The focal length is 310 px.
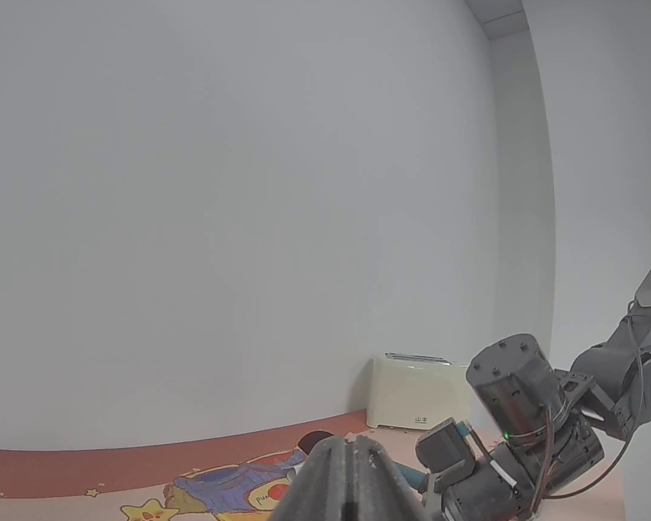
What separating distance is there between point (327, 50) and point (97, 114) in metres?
0.553

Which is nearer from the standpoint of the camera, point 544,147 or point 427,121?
point 427,121

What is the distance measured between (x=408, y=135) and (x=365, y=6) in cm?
43.8

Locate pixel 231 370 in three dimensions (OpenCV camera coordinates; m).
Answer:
(-0.165, 0.189, 0.516)

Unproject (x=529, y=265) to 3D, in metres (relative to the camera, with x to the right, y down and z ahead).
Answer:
(0.984, 0.010, 1.344)

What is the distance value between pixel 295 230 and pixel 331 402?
0.391 metres

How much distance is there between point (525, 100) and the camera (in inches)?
59.01

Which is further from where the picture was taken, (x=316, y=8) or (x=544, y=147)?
(x=544, y=147)

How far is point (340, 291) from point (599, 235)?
3.678ft

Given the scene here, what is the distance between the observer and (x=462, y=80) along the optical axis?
4.227 feet

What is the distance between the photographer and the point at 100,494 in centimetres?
26.0

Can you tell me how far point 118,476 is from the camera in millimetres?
304

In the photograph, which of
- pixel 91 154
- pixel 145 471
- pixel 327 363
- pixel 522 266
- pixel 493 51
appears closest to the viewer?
pixel 145 471

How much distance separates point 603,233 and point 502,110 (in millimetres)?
979

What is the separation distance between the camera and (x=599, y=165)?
103.0cm

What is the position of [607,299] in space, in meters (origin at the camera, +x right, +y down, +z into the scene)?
(1.090, 0.135, 0.938)

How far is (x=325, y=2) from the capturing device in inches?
27.66

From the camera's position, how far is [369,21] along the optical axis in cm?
82.5

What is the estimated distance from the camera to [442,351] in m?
1.032

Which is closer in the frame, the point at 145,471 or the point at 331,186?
the point at 145,471

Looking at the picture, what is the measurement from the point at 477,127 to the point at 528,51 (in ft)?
2.862

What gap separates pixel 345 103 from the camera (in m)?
0.737

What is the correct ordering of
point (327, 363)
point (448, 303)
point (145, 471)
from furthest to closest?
point (448, 303) > point (327, 363) > point (145, 471)
